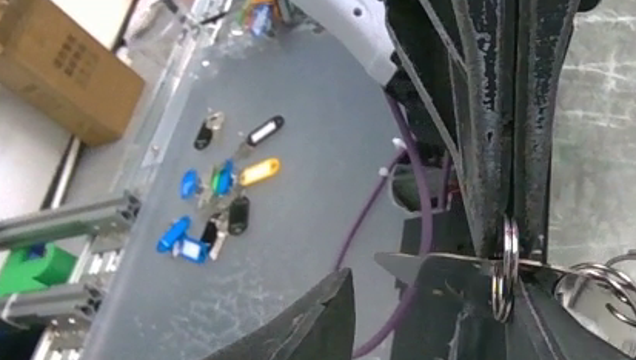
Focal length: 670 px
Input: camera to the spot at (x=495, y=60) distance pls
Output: 125mm
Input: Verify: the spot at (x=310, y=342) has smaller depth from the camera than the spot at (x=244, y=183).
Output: yes
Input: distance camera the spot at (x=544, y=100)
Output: 125mm
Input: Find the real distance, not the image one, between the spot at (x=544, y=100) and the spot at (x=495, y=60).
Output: 12mm
